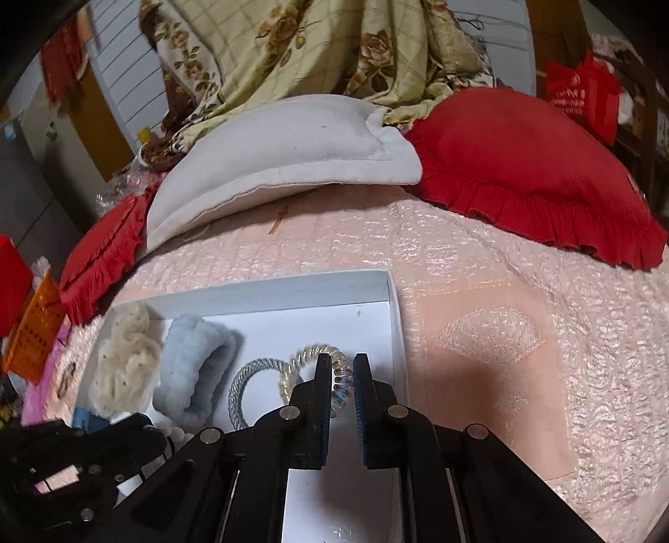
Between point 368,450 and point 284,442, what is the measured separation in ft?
0.083

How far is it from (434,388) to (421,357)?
0.022 meters

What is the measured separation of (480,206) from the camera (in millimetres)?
210

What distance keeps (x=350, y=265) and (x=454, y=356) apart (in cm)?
11.5

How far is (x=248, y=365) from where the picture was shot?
175mm

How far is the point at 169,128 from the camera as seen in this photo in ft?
2.156

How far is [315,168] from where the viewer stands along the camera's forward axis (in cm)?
22.4

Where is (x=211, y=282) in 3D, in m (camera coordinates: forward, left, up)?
(0.252, 0.134, 0.015)

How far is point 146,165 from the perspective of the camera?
615 millimetres

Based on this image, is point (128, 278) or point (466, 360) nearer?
point (466, 360)

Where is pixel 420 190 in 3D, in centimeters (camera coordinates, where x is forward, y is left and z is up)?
(24.4, -8.8, 11.1)

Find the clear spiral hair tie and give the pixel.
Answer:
(313,359)

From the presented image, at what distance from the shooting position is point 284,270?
0.763ft

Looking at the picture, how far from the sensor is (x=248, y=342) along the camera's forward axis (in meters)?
0.193

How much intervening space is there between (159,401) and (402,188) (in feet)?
0.977

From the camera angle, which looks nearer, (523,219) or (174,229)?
(523,219)

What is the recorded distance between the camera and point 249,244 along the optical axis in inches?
10.83

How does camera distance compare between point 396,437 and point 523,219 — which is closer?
point 396,437
